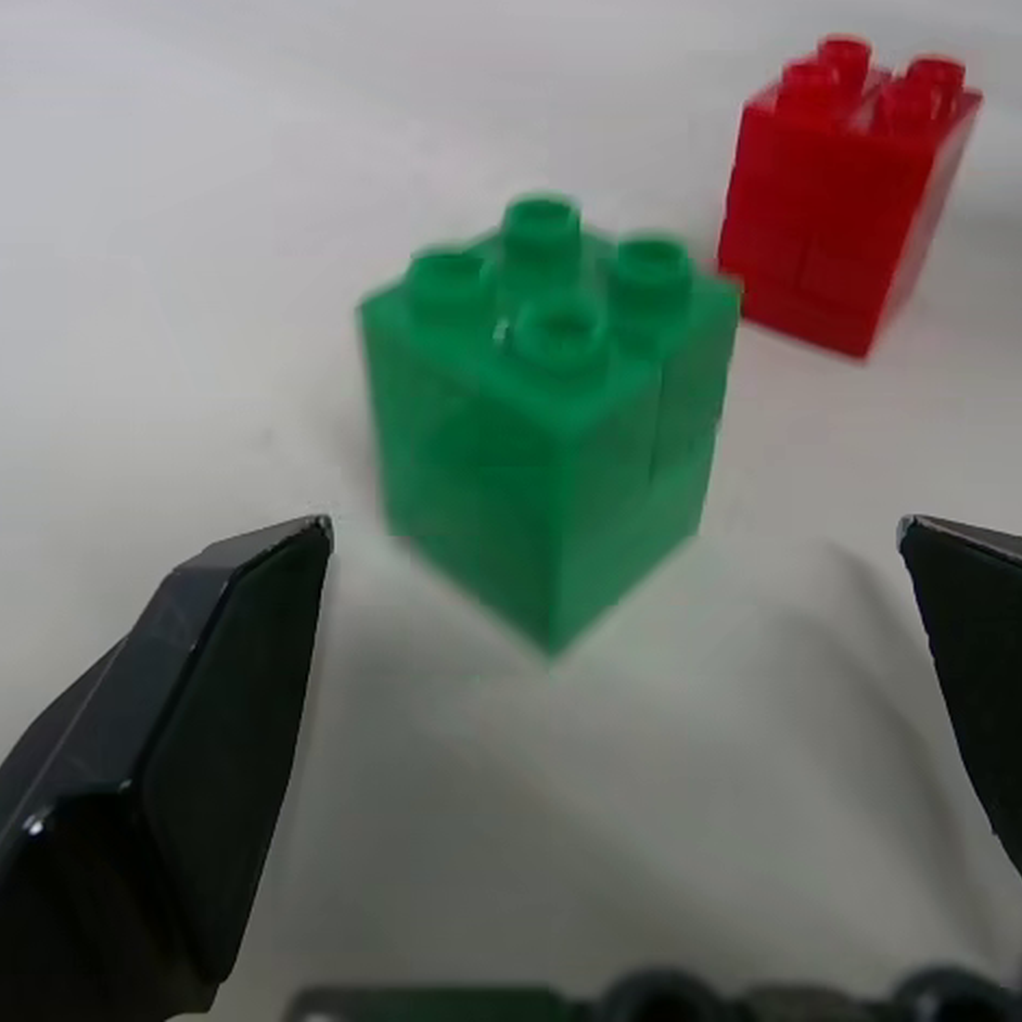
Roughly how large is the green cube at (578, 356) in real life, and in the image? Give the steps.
Physical span ≈ 5.3 cm
Edges: (418, 550), (676, 238)
Span in the image = √((676 − 418)² + (550 − 238)²) = 405 px
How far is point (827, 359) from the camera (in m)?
0.154
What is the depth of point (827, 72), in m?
0.138
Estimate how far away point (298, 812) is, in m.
0.091
